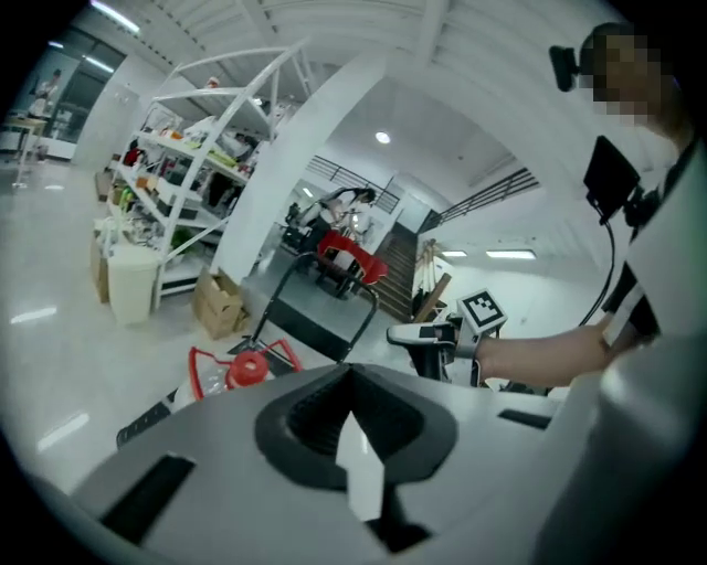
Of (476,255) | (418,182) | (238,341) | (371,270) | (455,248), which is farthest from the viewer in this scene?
(418,182)

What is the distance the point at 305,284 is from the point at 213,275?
114.8 centimetres

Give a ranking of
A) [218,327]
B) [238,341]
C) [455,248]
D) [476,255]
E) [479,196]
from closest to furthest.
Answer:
[218,327] < [238,341] < [479,196] < [476,255] < [455,248]

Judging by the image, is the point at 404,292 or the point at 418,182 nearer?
the point at 404,292

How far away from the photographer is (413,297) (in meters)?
3.723

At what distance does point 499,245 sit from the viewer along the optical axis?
290.9 centimetres

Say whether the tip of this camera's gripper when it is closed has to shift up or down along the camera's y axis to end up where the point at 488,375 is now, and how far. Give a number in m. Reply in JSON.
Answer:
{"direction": "down", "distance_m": 0.093}

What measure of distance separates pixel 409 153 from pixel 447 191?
2222 millimetres

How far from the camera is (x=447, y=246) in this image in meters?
4.954

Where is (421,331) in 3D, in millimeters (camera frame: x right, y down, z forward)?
(115, 82, 254)

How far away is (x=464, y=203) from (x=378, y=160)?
4.371m

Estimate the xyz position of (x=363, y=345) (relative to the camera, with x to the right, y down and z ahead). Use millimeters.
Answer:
(122, 594, 1476)

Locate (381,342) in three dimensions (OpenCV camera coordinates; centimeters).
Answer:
(34.1, 67.3, 175.9)

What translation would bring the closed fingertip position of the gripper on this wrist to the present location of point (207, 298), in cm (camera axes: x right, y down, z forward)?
(-97.3, 6.0, 80.8)

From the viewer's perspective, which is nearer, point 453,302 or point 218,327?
point 218,327

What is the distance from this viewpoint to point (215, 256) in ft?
3.568

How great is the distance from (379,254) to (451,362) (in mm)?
2793

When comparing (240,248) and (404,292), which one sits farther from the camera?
(404,292)

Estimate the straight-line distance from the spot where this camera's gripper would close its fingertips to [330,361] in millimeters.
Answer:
1353

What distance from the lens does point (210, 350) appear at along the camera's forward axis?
0.826 m

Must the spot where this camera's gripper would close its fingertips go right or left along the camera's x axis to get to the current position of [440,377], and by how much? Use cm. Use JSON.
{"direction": "right", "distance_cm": 14.5}

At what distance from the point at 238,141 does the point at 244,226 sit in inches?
24.82

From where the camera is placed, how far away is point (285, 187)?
112.5 cm

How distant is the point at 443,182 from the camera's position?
5.640 metres

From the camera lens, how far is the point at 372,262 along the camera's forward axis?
202.5cm

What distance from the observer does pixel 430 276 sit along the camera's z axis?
12.166 ft

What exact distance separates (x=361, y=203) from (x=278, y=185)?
1.351m
